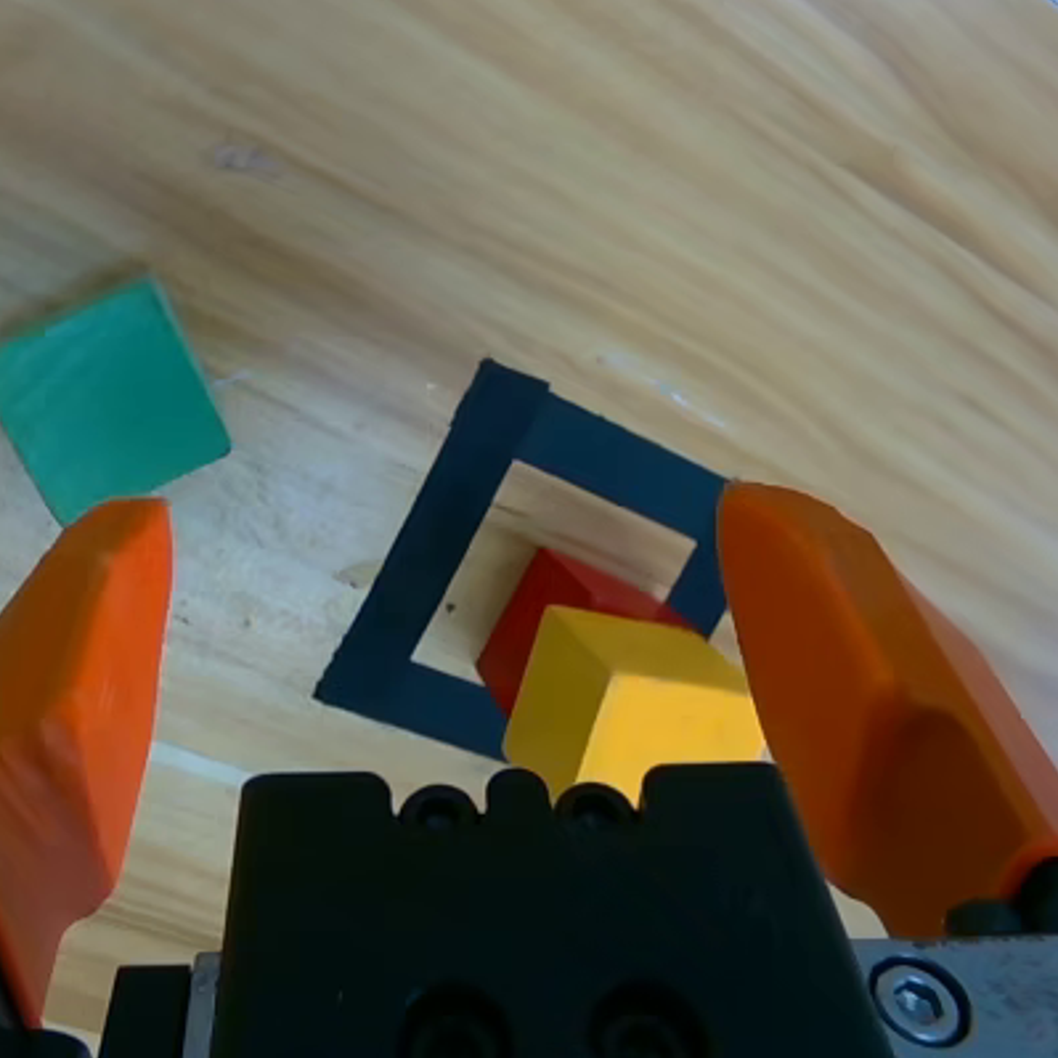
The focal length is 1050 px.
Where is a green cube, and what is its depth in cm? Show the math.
Position in the image: (99, 396)
Edges: (13, 446), (195, 359)
Span in pixels = √((195 − 13)² + (446 − 359)²) = 202 px
True span ≈ 4.1 cm
Depth = focal length × true span / span in pixels = 1050 × 4.1 / 202 = 21.3 cm
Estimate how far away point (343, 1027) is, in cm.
6.3
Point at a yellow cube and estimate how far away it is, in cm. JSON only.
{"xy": [624, 696], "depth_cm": 21.2}
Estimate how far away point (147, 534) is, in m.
0.131
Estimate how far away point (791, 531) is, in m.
0.123
